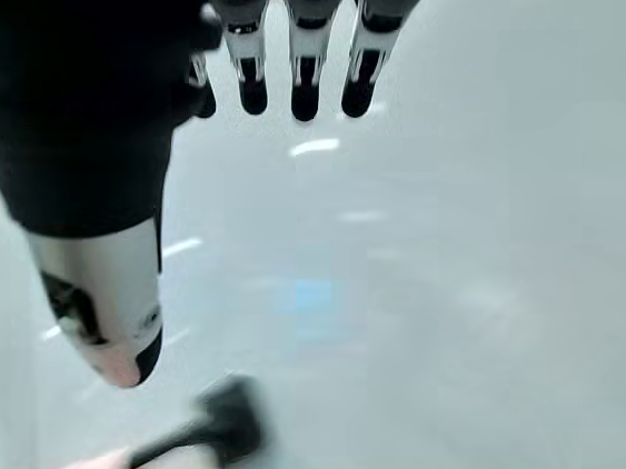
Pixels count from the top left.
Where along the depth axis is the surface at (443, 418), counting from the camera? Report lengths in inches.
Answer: 11.3 in
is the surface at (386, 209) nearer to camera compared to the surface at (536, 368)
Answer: no
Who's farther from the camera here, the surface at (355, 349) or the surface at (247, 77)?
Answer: the surface at (355, 349)
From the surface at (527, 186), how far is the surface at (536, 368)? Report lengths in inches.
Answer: 7.2 in
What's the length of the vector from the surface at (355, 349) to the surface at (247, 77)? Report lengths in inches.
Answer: 10.5 in
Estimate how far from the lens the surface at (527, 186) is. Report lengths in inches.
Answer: 14.9 in
